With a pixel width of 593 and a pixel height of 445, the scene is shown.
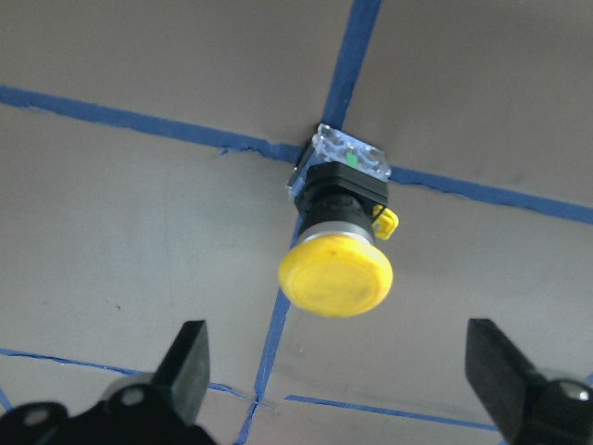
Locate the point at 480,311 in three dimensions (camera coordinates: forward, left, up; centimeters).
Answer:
(26.8, -10.9, -5.6)

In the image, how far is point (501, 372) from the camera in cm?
11.7

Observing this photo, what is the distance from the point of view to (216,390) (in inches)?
14.39

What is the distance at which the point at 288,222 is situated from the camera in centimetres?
22.9

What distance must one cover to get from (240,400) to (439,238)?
241 millimetres

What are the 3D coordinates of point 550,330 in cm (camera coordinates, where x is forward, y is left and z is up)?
(27.6, -15.8, -7.0)

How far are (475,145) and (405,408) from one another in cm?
25.8

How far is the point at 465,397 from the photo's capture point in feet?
1.13

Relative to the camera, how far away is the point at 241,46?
0.552 ft

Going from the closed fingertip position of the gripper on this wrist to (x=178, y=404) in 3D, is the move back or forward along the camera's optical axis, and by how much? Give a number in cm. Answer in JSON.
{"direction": "back", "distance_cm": 5.0}

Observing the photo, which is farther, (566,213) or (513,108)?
(566,213)

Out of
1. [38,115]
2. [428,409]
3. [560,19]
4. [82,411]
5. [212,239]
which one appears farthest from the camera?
[428,409]

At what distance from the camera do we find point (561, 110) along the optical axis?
177 mm

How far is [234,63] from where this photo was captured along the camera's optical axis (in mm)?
173

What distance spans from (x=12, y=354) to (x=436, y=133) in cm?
36.7

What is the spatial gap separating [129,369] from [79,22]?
276 mm

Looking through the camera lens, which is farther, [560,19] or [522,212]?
[522,212]

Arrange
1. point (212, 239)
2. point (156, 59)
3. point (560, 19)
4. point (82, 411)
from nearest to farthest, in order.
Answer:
point (82, 411), point (560, 19), point (156, 59), point (212, 239)

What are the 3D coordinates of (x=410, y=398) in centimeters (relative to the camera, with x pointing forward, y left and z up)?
(35.0, -8.6, -14.3)

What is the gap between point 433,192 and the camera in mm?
209

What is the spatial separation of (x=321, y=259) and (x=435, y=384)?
247 mm

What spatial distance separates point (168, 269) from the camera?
10.36 inches

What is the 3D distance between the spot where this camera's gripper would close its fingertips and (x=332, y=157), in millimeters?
66

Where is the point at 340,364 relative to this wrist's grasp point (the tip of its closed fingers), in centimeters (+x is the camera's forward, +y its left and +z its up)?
(16.5, -1.6, -6.9)

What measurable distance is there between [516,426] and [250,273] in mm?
195

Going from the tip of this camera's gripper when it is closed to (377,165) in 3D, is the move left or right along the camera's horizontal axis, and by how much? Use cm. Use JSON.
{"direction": "right", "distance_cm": 2.0}

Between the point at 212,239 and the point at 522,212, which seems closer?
the point at 522,212
